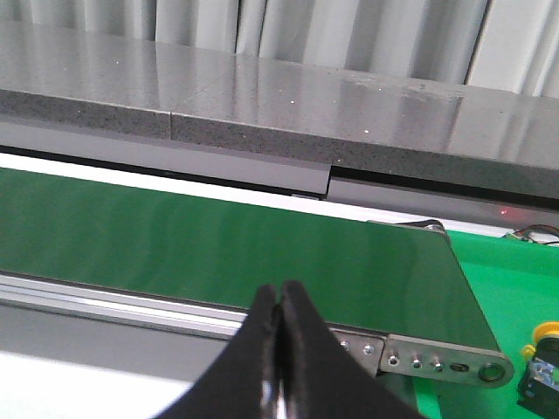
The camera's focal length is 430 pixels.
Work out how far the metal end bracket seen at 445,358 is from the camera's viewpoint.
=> The depth is 27.3 centimeters.
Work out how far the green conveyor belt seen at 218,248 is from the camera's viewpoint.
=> The depth is 34.2 centimeters.
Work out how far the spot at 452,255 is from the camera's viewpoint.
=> The depth is 37.7 centimeters.
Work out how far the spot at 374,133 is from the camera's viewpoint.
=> The depth is 59.2 centimeters.
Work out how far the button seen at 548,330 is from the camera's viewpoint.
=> The depth is 36.7 centimeters.
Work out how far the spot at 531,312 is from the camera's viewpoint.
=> The depth is 42.9 centimeters.
